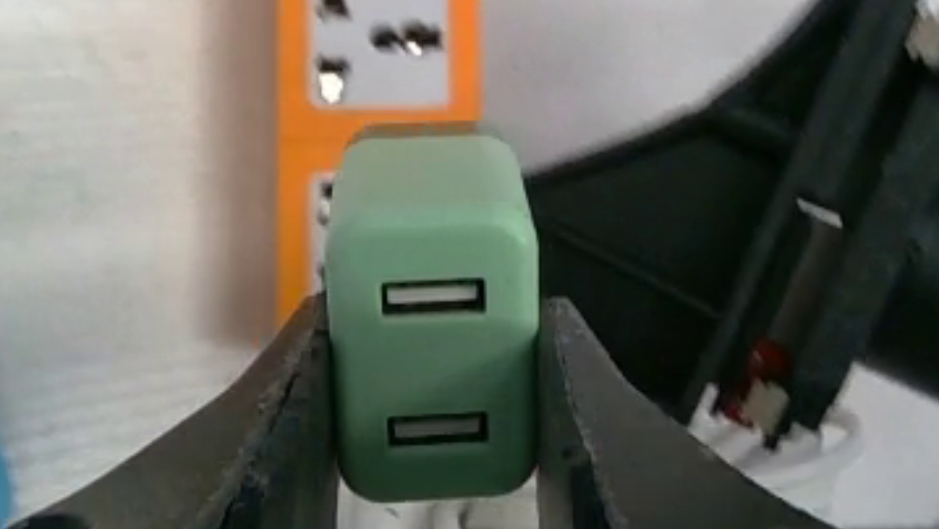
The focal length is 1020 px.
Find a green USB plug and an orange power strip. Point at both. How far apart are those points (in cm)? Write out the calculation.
Green USB plug: at (432, 278), depth ≈ 12.1 cm
Orange power strip: at (375, 37), depth ≈ 24.4 cm
Gap in the image plane ≈ 4.8 cm
Depth gap = 24.4 - 12.1 = 12.3 cm
Straight-line distance = √(gap in the image plane² + depth gap²) = √(4.8² + 12.3²) = 13.2 cm
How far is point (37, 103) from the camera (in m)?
0.231
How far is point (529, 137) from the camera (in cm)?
32.2
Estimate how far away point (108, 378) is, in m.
0.236
